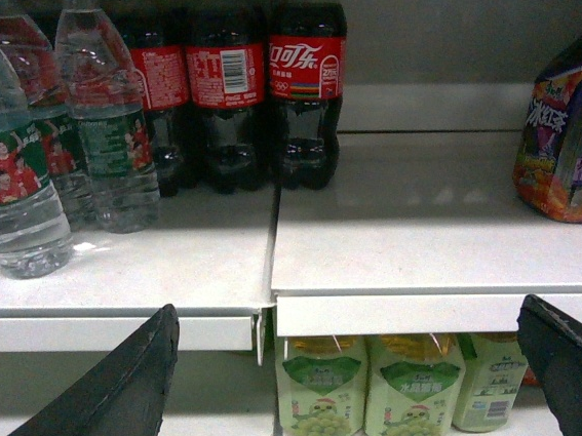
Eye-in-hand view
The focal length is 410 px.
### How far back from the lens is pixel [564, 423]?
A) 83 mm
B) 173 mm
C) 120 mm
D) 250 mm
A

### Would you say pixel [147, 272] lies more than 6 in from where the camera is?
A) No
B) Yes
B

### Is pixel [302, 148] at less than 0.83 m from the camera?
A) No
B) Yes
B

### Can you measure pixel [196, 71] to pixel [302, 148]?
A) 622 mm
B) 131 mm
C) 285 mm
B

